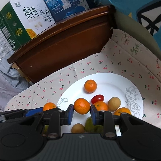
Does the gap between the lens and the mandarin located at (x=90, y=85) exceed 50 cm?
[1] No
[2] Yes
[1] No

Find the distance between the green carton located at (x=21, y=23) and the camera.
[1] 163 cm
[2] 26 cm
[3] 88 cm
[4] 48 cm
[2] 26 cm

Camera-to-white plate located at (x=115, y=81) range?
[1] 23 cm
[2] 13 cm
[1] 23 cm

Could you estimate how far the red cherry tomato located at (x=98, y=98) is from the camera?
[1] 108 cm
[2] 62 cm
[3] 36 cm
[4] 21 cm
[4] 21 cm

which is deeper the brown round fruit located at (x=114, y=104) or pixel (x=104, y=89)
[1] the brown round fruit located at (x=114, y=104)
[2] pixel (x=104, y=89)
[2] pixel (x=104, y=89)

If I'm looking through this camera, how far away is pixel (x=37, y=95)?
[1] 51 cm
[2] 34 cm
[2] 34 cm

